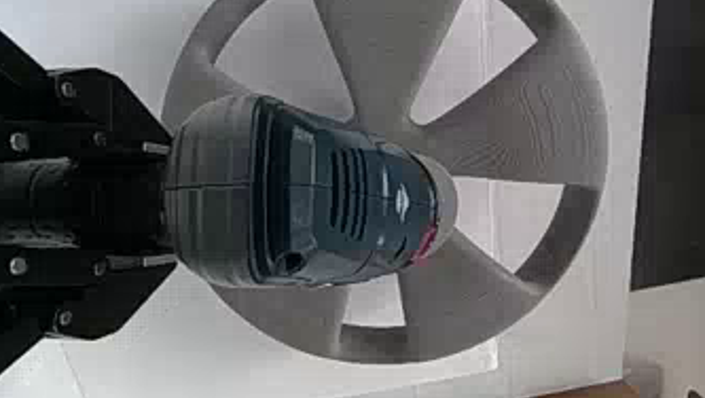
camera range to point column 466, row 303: 0.310 meters
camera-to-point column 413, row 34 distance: 0.262 meters
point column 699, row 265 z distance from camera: 1.214 meters
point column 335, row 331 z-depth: 0.325 meters
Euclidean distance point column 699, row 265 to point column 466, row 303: 1.255 meters
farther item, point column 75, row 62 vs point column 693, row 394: Point column 693, row 394
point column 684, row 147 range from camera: 1.084 meters
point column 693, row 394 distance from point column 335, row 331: 1.506 meters
